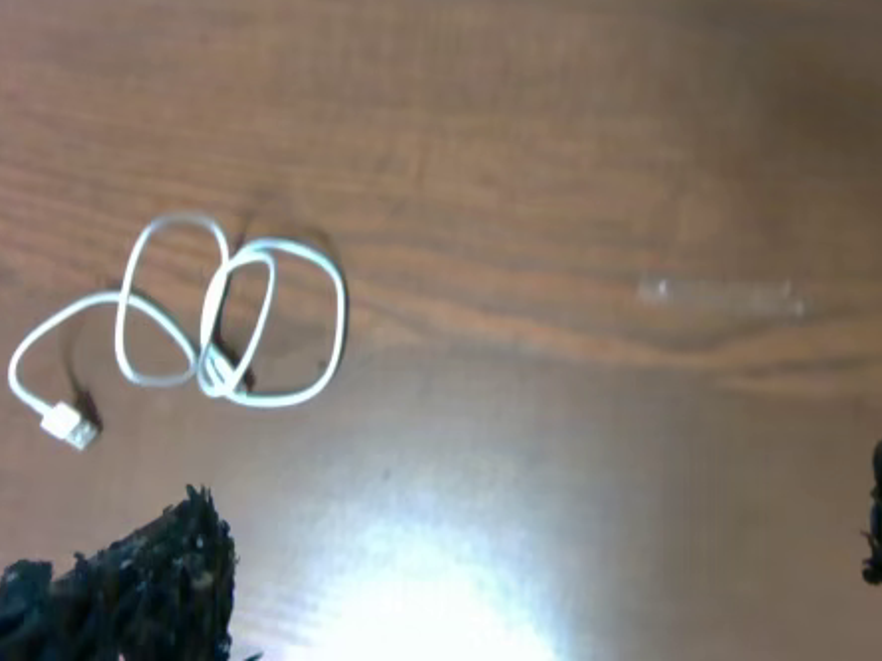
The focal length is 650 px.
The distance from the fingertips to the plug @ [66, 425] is 14.4 in.
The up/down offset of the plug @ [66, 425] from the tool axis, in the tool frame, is 5.5 in down.
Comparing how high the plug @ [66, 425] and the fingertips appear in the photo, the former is higher.
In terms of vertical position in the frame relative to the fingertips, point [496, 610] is further down.
